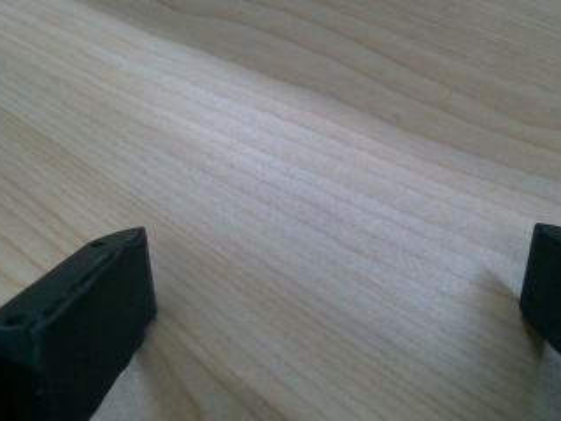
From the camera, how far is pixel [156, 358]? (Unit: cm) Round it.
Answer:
9
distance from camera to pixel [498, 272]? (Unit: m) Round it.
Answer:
0.10
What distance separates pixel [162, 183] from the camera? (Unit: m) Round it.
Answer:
0.11
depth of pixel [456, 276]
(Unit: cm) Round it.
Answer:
10
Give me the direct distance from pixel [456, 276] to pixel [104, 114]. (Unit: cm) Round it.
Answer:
12
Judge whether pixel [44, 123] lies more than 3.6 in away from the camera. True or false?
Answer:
True
